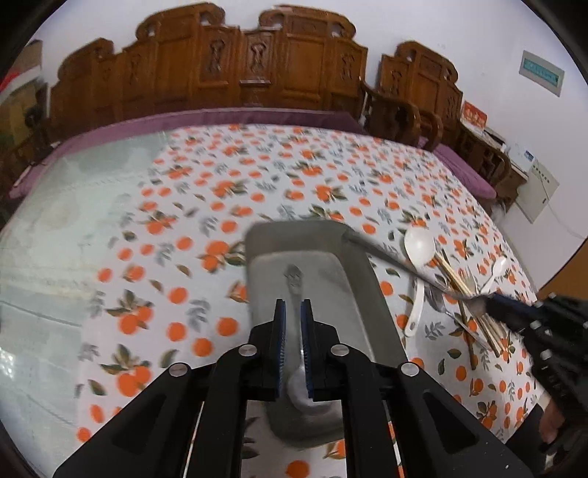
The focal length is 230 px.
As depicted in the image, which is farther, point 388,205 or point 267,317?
point 388,205

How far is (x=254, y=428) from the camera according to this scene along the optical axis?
15.1 centimetres

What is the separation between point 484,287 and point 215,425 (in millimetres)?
421

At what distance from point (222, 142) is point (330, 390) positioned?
0.519m

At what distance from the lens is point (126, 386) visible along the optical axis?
0.146 m

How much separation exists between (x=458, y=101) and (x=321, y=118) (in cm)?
111.9

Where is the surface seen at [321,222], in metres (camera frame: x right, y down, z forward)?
(0.031, -0.031, 0.248)

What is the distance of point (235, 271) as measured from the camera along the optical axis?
25.3 centimetres

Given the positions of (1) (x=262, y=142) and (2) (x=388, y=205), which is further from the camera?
(1) (x=262, y=142)

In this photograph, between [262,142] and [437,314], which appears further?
[262,142]

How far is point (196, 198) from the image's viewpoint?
0.323 meters

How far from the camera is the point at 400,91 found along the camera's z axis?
3.329 feet

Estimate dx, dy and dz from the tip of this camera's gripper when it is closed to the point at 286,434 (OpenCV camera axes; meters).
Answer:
(-0.006, 0.127, 0.020)

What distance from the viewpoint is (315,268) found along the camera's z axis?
0.268 m

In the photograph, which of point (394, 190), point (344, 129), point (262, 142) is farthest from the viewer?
point (344, 129)

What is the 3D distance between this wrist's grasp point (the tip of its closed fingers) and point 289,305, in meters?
0.106

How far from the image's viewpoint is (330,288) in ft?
0.835

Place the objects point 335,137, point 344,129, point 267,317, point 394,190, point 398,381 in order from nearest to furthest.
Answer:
point 398,381 < point 267,317 < point 394,190 < point 335,137 < point 344,129

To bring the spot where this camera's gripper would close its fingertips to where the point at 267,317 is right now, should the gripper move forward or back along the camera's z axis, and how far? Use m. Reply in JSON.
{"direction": "forward", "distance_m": 0.091}

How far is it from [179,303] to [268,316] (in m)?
0.098

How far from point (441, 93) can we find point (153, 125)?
1.737 meters

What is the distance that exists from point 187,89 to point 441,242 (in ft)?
4.210

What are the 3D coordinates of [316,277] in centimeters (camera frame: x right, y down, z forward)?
(2.6, 3.2, 26.0)

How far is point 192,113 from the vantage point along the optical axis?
34.69 inches

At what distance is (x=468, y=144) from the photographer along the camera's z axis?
106.6 centimetres

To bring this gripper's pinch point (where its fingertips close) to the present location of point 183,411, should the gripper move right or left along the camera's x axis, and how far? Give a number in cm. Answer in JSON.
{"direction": "left", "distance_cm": 3.4}

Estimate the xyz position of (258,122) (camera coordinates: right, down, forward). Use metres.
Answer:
(-0.150, -0.548, 0.852)
